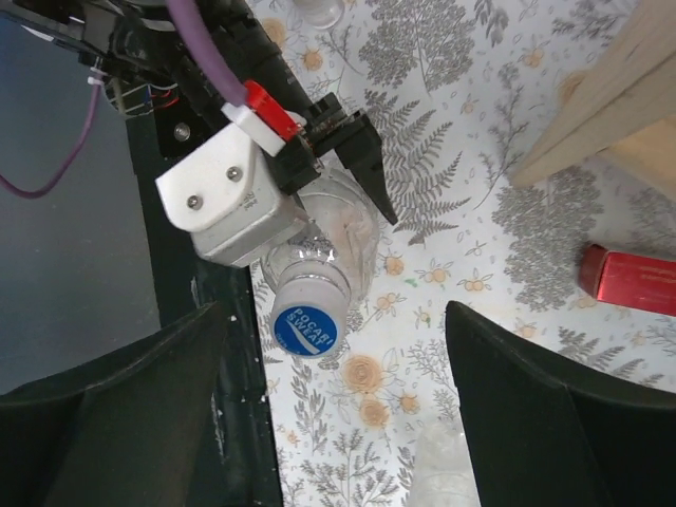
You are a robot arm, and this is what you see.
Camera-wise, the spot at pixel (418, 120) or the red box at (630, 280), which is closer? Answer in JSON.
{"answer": "red box at (630, 280)"}
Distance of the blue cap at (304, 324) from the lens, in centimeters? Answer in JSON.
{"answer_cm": 15.7}
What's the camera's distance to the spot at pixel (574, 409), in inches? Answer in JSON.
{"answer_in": 2.6}
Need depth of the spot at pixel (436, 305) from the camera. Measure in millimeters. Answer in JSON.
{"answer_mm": 399}
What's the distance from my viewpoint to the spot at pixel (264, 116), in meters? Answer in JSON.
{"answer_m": 0.131}
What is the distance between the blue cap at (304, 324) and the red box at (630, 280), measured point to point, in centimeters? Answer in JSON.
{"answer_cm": 28.1}
